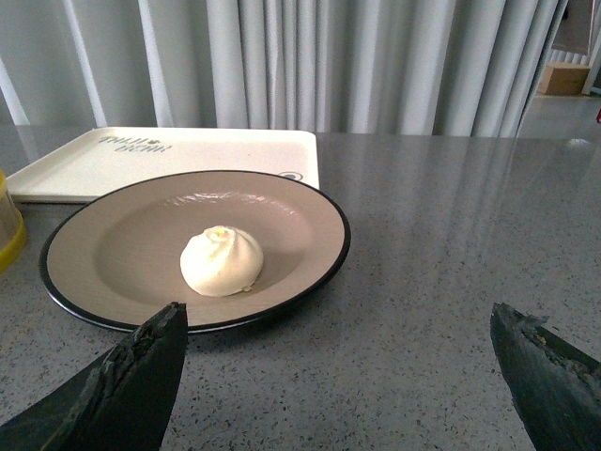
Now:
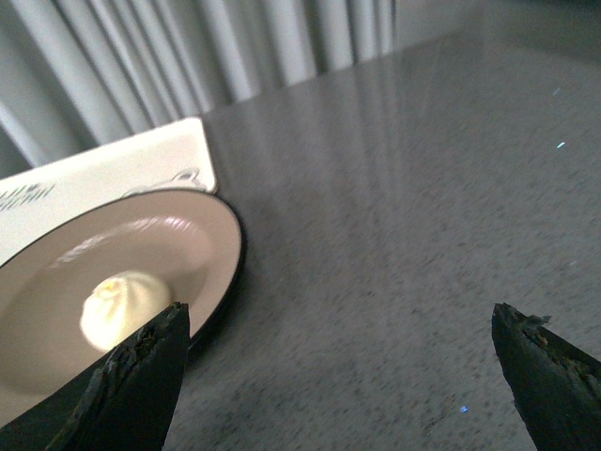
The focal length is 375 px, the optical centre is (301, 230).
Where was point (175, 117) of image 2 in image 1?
[291, 127]
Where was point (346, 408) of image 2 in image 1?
[404, 432]
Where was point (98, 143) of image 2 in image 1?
[217, 125]
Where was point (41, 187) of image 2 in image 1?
[160, 144]
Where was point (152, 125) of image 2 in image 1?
[269, 127]
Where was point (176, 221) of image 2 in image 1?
[282, 206]
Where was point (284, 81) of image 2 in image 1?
[399, 129]
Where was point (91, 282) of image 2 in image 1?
[189, 230]
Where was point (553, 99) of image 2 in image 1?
out of view
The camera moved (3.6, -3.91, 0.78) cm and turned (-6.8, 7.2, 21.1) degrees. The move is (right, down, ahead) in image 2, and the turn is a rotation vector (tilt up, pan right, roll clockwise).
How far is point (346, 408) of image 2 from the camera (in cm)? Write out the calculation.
Match in image 1: (404, 432)
Lens distortion: small
Without the rotation = (404, 432) rotated by (6.8, -7.2, -21.1) degrees = (404, 335)
Parallax in y = 335 − 408 = -73 px
Pixels from centre = 335 − 230 = 105 px
Depth = (focal length × move down − pixels from centre × move ahead) / parallax = (375 × (-3.91) − 105 × 0.78) / (-73) = (-1466.25 − 81.9) / (-73) = -1548.15 / (-73) = 21.2 cm
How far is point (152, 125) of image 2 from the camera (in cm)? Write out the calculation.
Match in image 1: (269, 127)
Lens distortion: small
Without the rotation = (269, 127) rotated by (6.8, -7.2, -21.1) degrees = (174, 104)
Parallax in x = 174 − 152 = 22 px
Pixels from centre = 174 − 301 = -127 px
Depth = (focal length × move right − pixels from centre × move ahead) / parallax = (375 × 3.6 − (-127) × 0.78) / 22 = (1350 − (-99.06)) / 22 = 1449.06 / 22 = 65.9 cm
